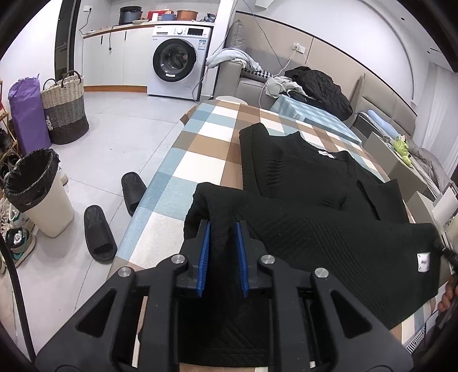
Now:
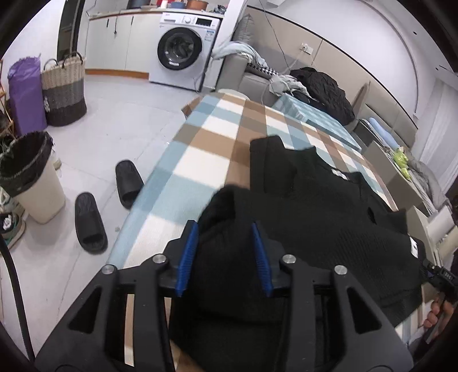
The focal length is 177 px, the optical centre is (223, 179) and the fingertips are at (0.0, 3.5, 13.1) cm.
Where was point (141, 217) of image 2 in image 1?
[145, 218]
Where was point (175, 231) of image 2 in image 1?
[179, 229]
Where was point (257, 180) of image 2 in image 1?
[251, 175]
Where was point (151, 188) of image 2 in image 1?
[153, 190]
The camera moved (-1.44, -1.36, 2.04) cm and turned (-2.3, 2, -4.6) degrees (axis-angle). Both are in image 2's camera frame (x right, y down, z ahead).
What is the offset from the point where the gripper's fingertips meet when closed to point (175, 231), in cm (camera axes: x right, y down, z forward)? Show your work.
In image 1: (179, 229)
Lens distortion: too large to triangulate
Depth by eye ≈ 16.9 cm
Right of the camera ≈ -4.9 cm
Down from the camera ≈ 5.2 cm
From the fingertips = (right, down, depth) − fingertips = (-4.9, 5.2, 16.9) − (0.0, 3.5, 13.1) = (-4.9, 1.7, 3.8) cm
Between the fingers? no
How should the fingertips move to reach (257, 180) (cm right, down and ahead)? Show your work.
In image 1: (251, 175)
Lens distortion: small
Without the rotation = (251, 175) rotated by (2.3, -2, 4.6) degrees = (245, 170)
Shift in x = 245 − 257 = -12 px
Pixels from centre = 245 − 223 = 22 px
Depth = (focal length × move right − pixels from centre × move ahead) ÷ shift = (177 × (-1.44) − 22 × 2.04) ÷ (-12) = (-254.88 − 44.88) ÷ (-12) = -299.76 ÷ (-12) = 25.0 cm
Right of the camera = (x − centre x) × depth ÷ focal length = (257 − 223) × 25.0 ÷ 177 = 4.8 cm
Down from the camera = (y − centre y) × depth ÷ focal length = (180 − 179) × 25.0 ÷ 177 = 0.1 cm
From the fingertips = (right, down, depth) − fingertips = (4.8, 0.1, 25.0) − (0.0, 3.5, 13.1) = (4.8, -3.4, 11.9) cm
Between the fingers? no
